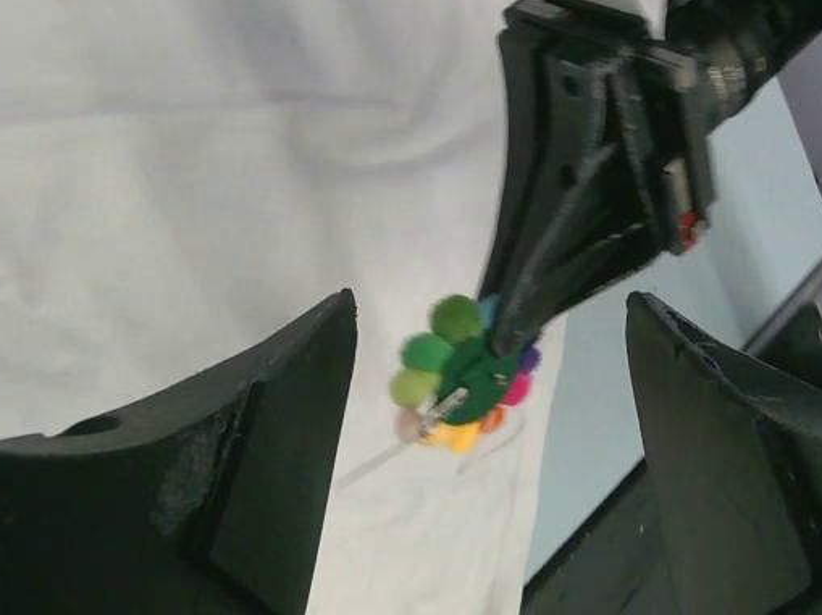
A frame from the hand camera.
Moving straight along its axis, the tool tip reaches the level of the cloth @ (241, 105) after 189 mm.
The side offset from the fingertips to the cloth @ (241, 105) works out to 136 mm left.
